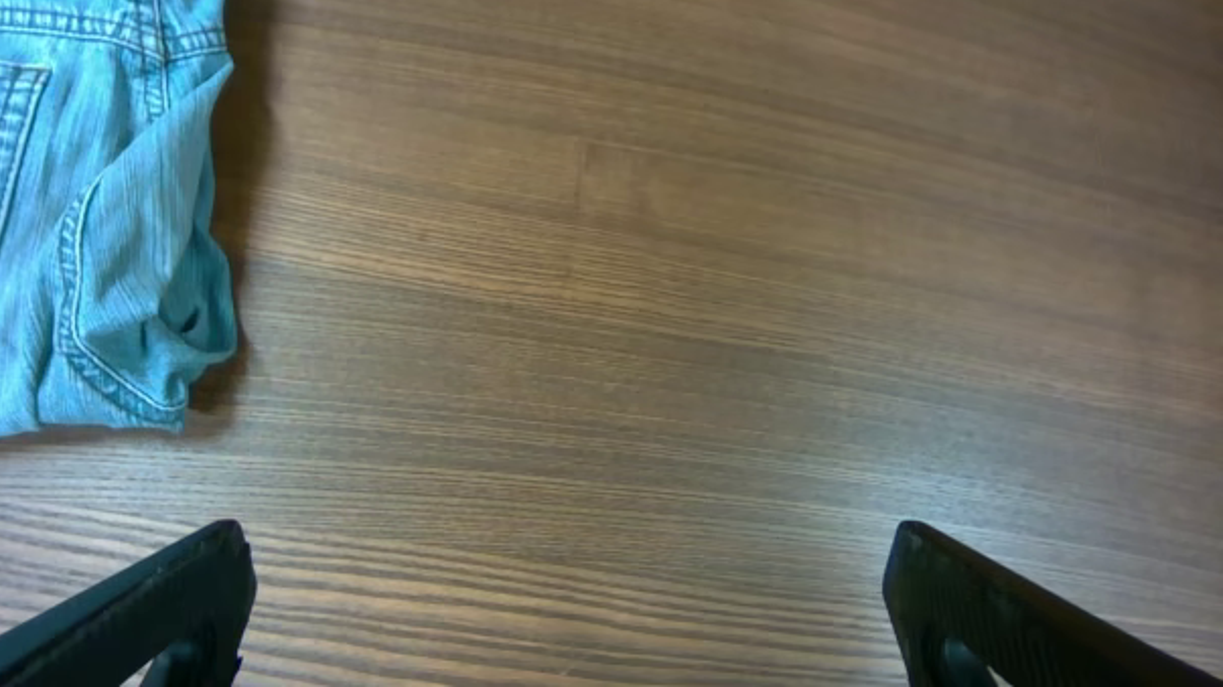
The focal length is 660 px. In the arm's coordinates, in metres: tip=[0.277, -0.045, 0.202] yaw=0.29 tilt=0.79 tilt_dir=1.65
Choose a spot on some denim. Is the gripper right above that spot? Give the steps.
Denim: at (80, 323)
Spot straight below the gripper: (474, 539)
Error right in the image ≈ -0.147 m
Error up in the image ≈ 0.073 m
Image right, in the arm's axes = (cos(yaw), sin(yaw)) = (cos(0.29), sin(0.29)) = (0.958, 0.286)
Image up, in the arm's axes = (-sin(yaw), cos(yaw)) = (-0.286, 0.958)
Move = error right × image right + error up × image up = -0.147 × (0.958, 0.286) + 0.073 × (-0.286, 0.958) = (-0.162, 0.028) m
Target = tip + move = (0.277, -0.045) + (-0.162, 0.028) = (0.115, -0.017) m
Length of the move = √((-0.162)² + 0.028²) = 0.164 m
Lined up (within 0.02 m)? 0.164 ≥ 0.02, so no
